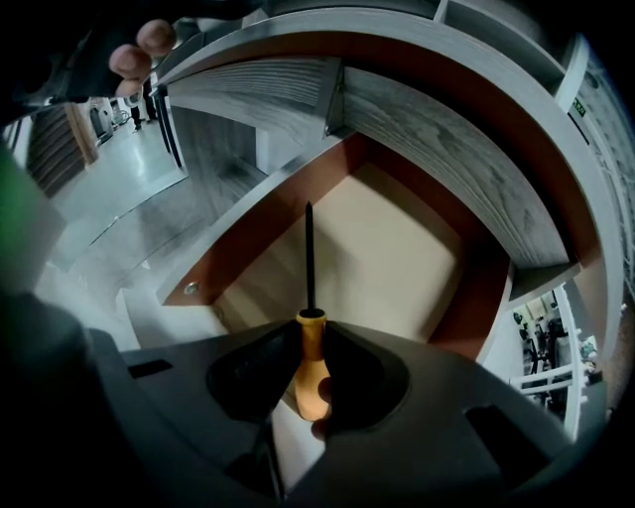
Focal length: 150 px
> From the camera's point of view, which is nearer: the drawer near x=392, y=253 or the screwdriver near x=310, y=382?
The screwdriver is closer.
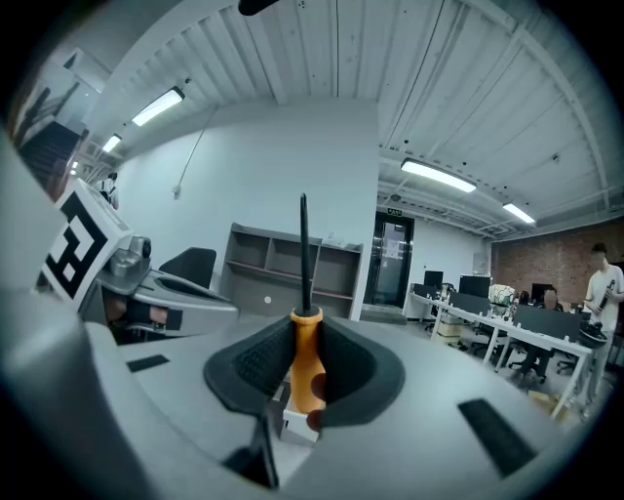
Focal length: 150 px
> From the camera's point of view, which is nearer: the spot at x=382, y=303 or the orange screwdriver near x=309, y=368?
The orange screwdriver near x=309, y=368 is closer.
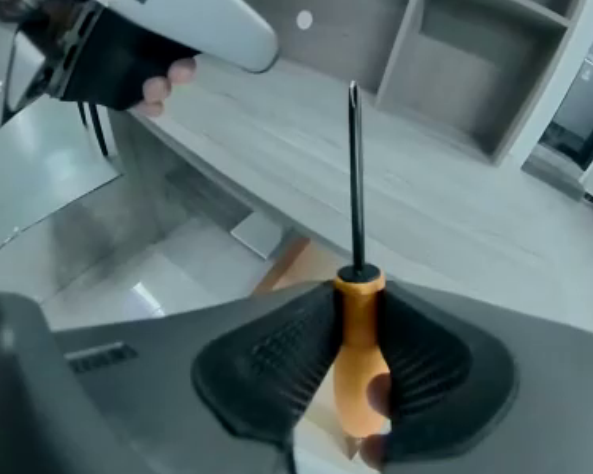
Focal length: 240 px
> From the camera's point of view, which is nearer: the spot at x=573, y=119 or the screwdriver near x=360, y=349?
The screwdriver near x=360, y=349 is closer.
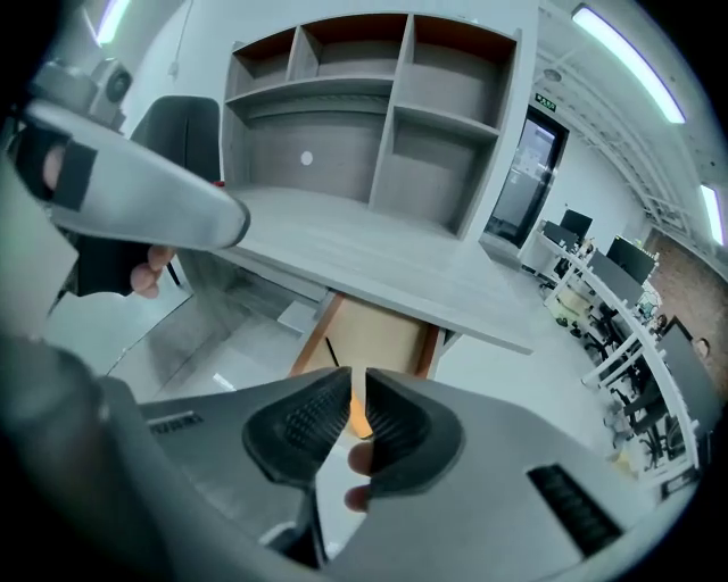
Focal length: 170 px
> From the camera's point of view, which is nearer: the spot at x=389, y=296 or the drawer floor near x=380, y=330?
The spot at x=389, y=296 is closer.
